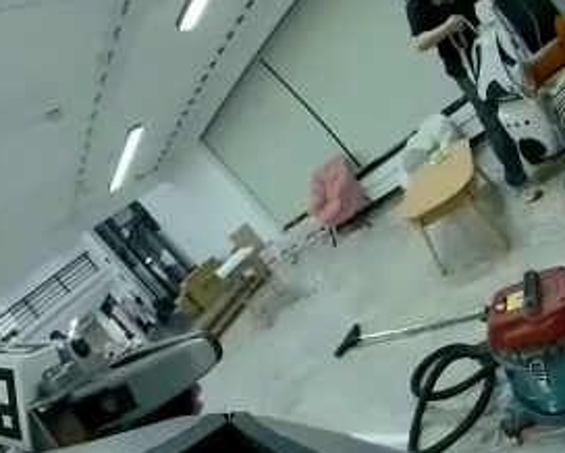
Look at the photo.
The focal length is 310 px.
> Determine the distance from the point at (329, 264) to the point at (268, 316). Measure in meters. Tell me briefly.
About 0.93 m apart.
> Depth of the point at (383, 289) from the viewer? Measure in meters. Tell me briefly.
About 2.31 m.
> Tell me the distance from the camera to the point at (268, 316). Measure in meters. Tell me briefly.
I'd say 3.61 m.
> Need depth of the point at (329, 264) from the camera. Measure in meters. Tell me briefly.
About 3.68 m from the camera.
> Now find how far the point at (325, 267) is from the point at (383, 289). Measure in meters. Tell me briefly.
1.44 m
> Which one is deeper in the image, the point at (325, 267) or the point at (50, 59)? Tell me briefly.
The point at (325, 267), by depth.
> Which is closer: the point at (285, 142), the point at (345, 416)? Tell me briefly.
the point at (345, 416)
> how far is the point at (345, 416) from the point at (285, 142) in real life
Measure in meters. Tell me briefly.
Roughly 3.81 m.
